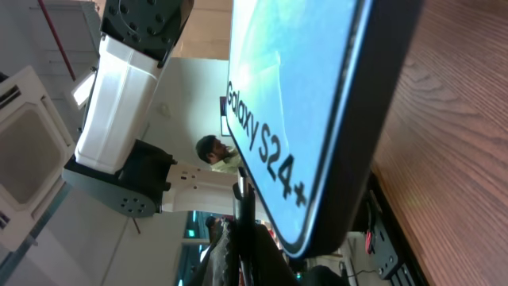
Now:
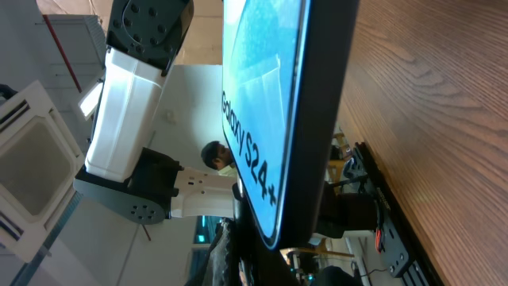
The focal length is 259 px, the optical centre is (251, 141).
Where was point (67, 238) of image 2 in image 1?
[55, 228]
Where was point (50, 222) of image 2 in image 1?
[37, 211]
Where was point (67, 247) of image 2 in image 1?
[55, 237]
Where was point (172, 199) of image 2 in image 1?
[164, 193]
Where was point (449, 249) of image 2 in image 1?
[438, 253]
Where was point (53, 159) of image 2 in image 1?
[43, 147]
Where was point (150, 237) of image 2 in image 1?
[140, 230]
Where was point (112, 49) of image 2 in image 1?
[107, 37]
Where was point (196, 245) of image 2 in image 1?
[186, 239]
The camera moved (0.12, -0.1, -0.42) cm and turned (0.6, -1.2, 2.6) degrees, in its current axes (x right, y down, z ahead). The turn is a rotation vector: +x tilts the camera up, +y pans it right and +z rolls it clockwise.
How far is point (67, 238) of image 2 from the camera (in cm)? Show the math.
Match in image 1: (55, 228)
Lens distortion: small
Corrected for the turn = (55, 228) rotated by (-0.6, 1.2, -2.6) degrees = (67, 238)
Shift in x = 67 − 67 = 0 px, too small to triangulate
Estimated depth ≈ 234.9 cm
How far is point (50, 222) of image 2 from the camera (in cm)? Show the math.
Match in image 1: (37, 211)
Lens distortion: small
Corrected for the turn = (37, 211) rotated by (-0.6, 1.2, -2.6) degrees = (49, 222)
Shift in x = 49 − 50 = -1 px, too small to triangulate
Estimated depth ≈ 201.5 cm
